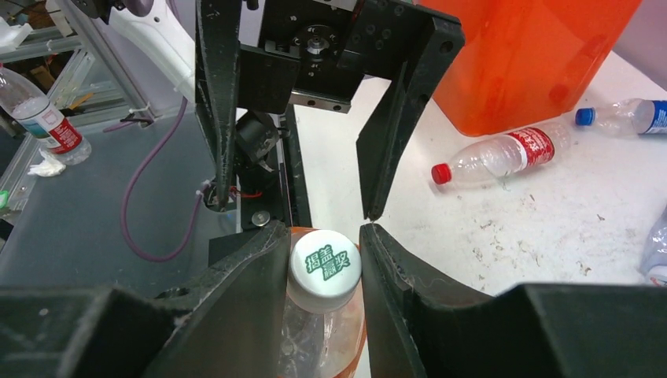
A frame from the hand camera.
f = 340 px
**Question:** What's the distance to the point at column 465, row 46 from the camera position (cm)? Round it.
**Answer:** It's roughly 52 centimetres from the lens.

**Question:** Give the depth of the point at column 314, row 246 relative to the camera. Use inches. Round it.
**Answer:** Approximately 5 inches.

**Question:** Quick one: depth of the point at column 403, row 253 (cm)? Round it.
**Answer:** 11 centimetres.

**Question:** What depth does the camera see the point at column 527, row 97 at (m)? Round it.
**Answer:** I'd estimate 0.57 metres.

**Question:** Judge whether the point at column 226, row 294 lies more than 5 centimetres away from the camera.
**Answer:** Yes.

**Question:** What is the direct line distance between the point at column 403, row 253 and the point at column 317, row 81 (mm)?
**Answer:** About 163 millimetres.

